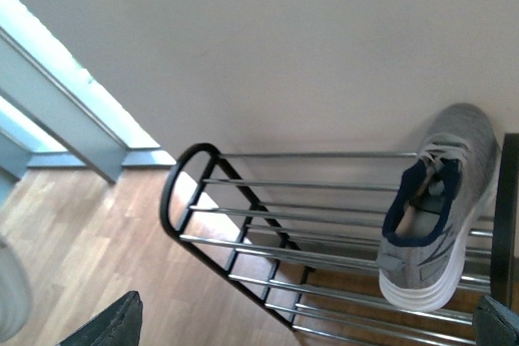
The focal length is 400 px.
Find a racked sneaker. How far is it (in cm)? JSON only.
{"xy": [446, 191], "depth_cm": 38.2}
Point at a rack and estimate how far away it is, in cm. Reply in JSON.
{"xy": [292, 239], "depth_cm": 92.6}
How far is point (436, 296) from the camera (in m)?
0.41
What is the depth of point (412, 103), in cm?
50.1
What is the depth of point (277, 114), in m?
0.61
